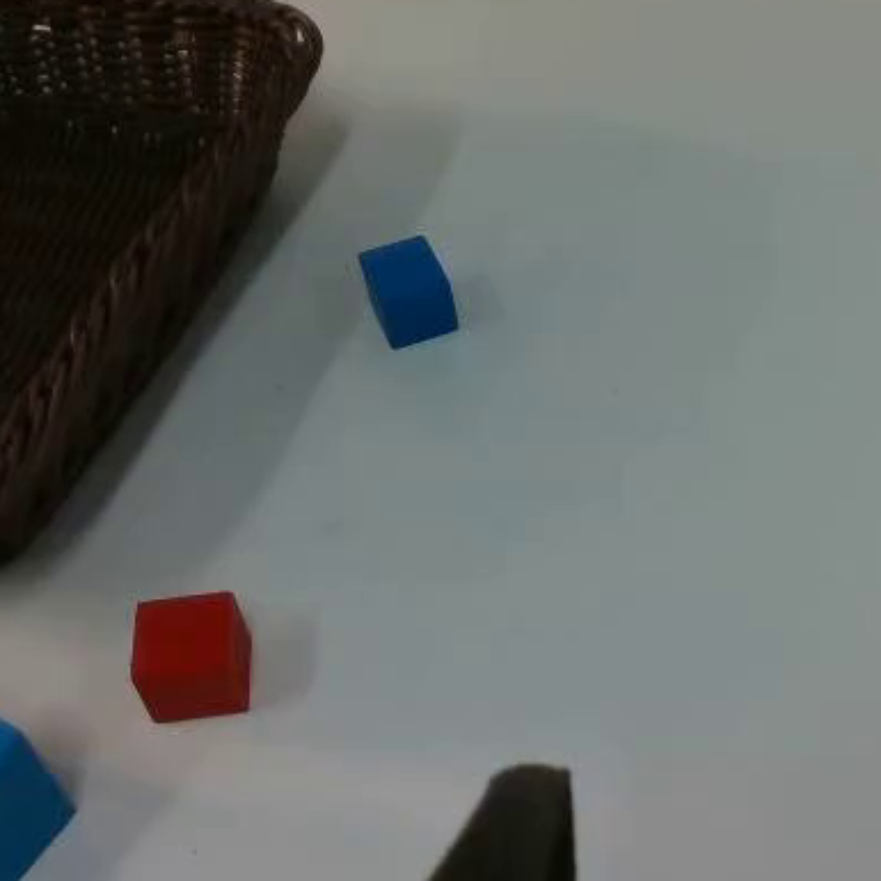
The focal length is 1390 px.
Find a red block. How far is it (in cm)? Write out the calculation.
Location: (195, 655)
Opposite edges: (191, 596), (191, 719)
Size in the image = 719 − 596 = 123 px
Real size ≈ 3.9 cm
Depth = focal length × real size / size in the image = 1390 × 3.9 / 123 = 44.1 cm
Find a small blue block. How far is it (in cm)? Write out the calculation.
Location: (408, 291)
Opposite edges: (393, 243), (427, 343)
Size in the image = √((427 − 393)² + (343 − 243)²) = 106 px
Real size ≈ 4.1 cm
Depth = focal length × real size / size in the image = 1390 × 4.1 / 106 = 53.8 cm
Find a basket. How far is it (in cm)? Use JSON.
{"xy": [113, 284], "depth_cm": 48.9}
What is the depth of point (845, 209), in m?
0.599
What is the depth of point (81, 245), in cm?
58.3
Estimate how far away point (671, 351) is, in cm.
54.6
